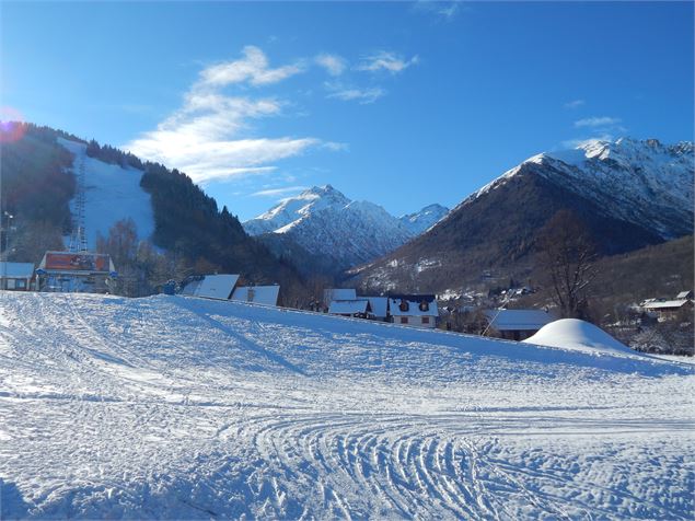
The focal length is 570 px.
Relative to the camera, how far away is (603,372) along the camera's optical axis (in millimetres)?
23422

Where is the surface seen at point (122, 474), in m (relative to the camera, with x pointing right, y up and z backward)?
(-3.34, -3.17, -8.44)

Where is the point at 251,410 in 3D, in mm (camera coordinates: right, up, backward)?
(-2255, -3524, -13320)

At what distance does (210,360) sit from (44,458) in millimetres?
12616

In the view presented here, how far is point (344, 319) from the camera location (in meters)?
29.0

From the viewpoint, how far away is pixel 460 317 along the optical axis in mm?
67688

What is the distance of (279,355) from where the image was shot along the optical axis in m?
22.9

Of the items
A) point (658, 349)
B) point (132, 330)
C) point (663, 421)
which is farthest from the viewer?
point (658, 349)

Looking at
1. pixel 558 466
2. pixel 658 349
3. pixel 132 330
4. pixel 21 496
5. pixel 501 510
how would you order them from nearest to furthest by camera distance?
pixel 21 496
pixel 501 510
pixel 558 466
pixel 132 330
pixel 658 349

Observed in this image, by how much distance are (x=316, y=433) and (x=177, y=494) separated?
373 cm

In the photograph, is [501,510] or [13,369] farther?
[13,369]

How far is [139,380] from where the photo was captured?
1689 centimetres

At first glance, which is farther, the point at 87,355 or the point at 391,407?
the point at 87,355

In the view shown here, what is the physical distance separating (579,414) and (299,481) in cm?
962

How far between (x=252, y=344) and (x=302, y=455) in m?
14.3

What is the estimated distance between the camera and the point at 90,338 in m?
22.4

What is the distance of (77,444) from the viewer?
952 centimetres

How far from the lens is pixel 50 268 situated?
160 feet

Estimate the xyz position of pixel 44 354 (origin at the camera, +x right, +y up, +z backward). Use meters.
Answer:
(-10.23, -3.16, -19.20)

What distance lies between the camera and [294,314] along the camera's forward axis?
2888 cm

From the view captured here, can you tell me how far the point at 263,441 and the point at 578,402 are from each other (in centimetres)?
1121

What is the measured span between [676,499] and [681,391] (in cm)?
1148

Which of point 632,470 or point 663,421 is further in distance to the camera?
point 663,421
